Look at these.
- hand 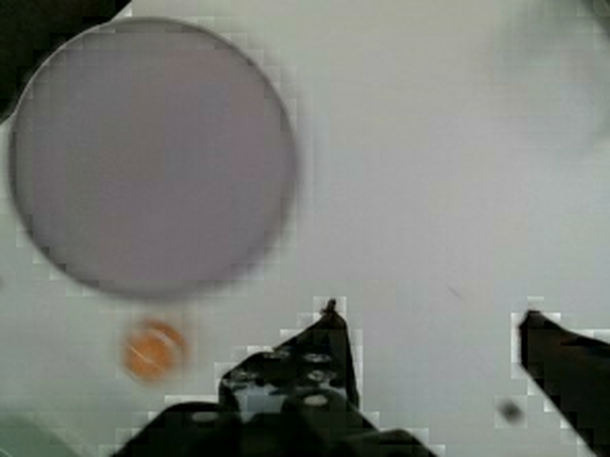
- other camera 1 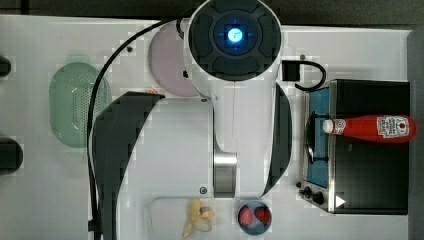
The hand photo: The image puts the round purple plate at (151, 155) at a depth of 0.52 m.
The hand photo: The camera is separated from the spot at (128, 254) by 0.53 m.
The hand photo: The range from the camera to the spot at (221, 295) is 0.53 m.
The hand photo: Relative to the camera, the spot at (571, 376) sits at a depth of 0.15 m.
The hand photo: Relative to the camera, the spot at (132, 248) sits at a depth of 0.53 m.
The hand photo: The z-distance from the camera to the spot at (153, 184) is 0.52 m.
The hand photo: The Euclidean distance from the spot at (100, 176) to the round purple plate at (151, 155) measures 0.05 m.
